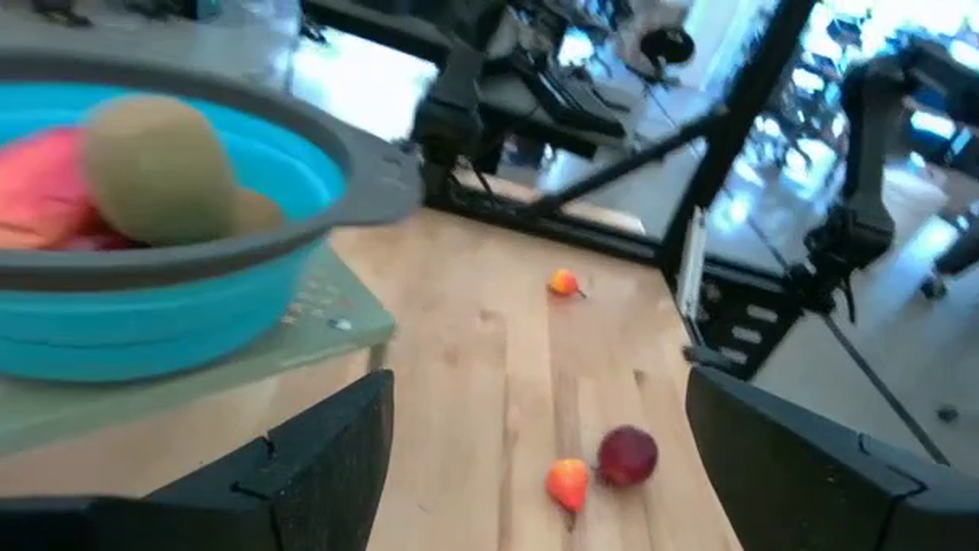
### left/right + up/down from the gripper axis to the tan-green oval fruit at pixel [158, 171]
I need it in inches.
4.9 in left; 1.4 in up.

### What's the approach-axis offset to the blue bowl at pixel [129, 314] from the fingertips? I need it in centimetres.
5.5 cm.

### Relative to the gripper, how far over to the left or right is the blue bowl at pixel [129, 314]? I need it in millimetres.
125 mm left.

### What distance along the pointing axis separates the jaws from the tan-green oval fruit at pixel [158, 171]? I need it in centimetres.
8.4 cm.

